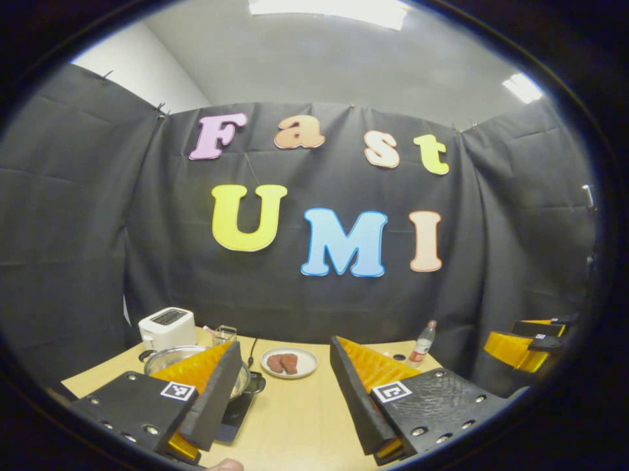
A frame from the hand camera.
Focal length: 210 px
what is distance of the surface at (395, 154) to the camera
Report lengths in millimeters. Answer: 967
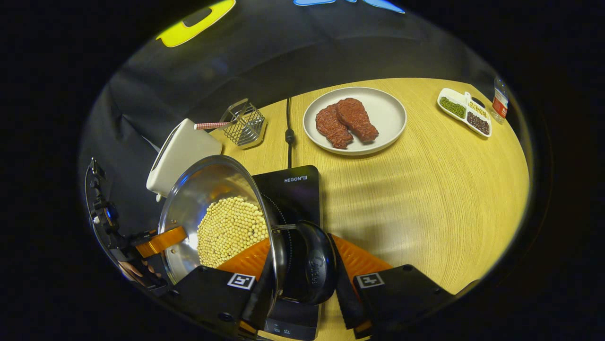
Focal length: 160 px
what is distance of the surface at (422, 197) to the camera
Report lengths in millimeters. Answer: 159
